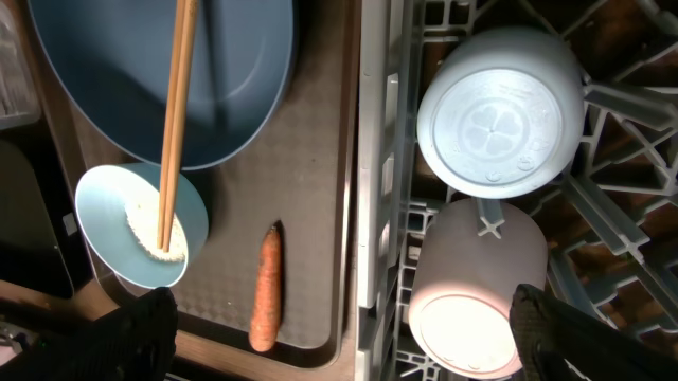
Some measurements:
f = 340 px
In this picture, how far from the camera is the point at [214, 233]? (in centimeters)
32.8 cm
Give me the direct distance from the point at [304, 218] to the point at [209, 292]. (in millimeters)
155 mm
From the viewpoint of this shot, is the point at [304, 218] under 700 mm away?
yes
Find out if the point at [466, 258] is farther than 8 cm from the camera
yes
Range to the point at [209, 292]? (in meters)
0.362 m
